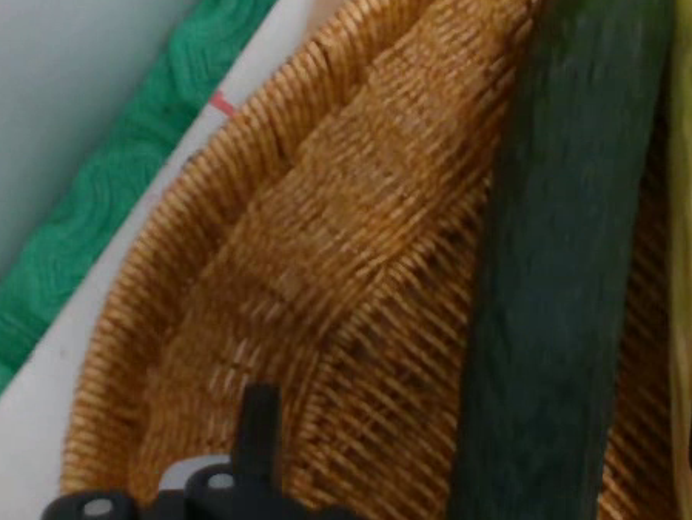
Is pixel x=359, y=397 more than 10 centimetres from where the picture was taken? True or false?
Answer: true
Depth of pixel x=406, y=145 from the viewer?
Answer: It's about 27 centimetres away.
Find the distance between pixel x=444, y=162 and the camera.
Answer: Roughly 28 centimetres from the viewpoint.
